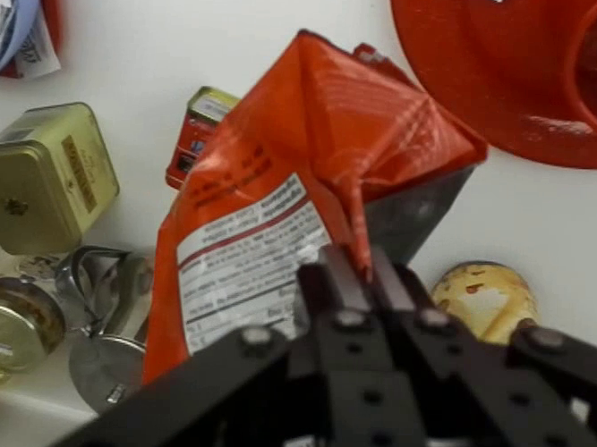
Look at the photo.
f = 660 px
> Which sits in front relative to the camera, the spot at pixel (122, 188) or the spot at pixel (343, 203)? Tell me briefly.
Looks like the spot at pixel (343, 203).
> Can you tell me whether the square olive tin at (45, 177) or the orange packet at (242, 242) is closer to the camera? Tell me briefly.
Looks like the orange packet.
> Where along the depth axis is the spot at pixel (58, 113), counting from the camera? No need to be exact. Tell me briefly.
Around 496 millimeters.
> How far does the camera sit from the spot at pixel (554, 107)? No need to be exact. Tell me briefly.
447 millimeters, roughly.
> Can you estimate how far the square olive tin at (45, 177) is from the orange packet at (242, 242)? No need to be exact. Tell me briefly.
Around 317 millimeters, point to point.
